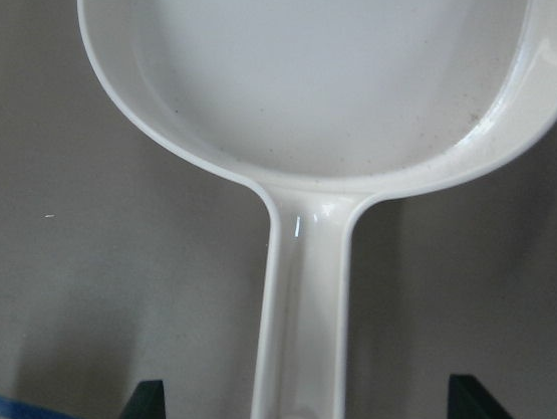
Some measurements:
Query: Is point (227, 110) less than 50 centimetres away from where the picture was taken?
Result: Yes.
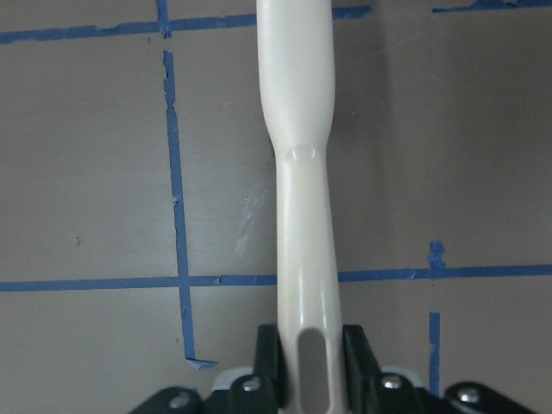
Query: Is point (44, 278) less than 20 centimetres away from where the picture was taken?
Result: No.
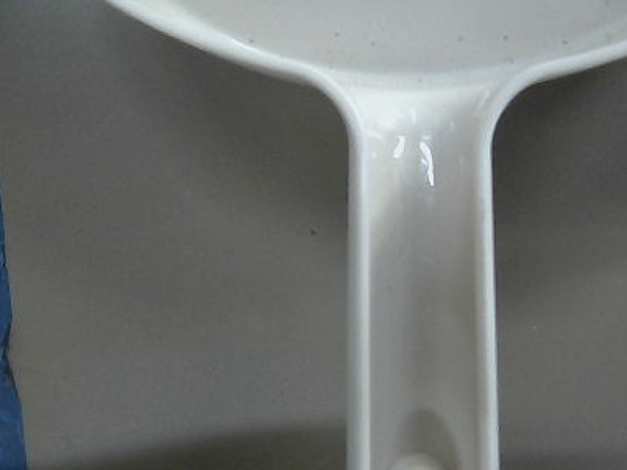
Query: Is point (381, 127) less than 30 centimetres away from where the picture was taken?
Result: Yes.
